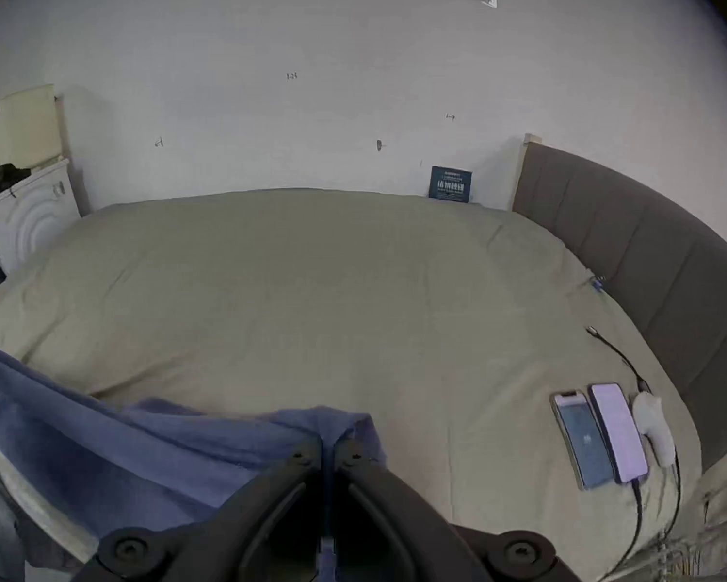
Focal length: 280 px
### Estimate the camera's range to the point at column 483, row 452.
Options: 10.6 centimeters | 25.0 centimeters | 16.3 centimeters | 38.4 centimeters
25.0 centimeters

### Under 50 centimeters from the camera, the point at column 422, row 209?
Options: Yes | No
No

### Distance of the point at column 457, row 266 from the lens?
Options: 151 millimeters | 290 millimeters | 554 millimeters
554 millimeters

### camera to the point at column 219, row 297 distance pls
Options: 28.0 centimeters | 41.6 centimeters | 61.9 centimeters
41.6 centimeters

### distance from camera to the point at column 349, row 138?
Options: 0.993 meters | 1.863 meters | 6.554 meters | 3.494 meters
0.993 meters

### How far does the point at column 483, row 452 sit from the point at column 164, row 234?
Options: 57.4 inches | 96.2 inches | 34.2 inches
34.2 inches

